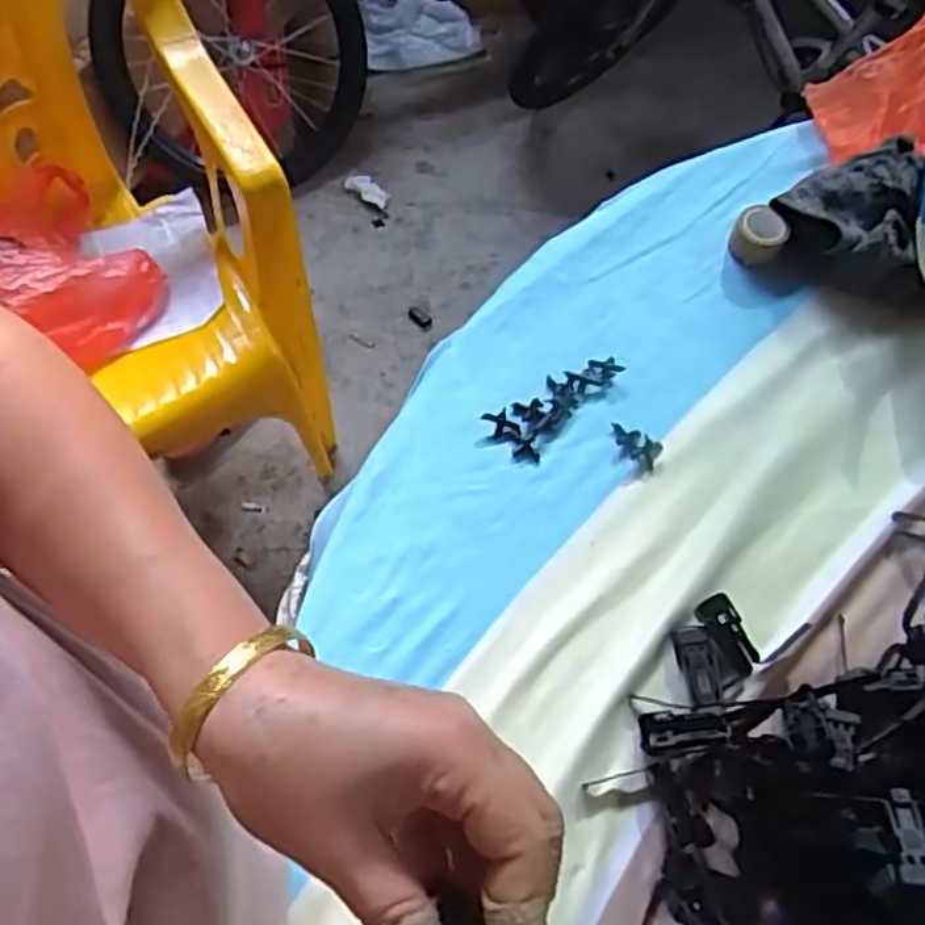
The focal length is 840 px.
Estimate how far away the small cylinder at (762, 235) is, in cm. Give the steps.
Opposite edges: (778, 213), (736, 261)
True size ~ 4.5 cm
Size in pixels = sqrt((778 - 736)**2 + (261 - 213)**2) = 64 px
Distance = focal length * true size / size in pixels = 840 * 4.5 / 64 = 59.1 cm
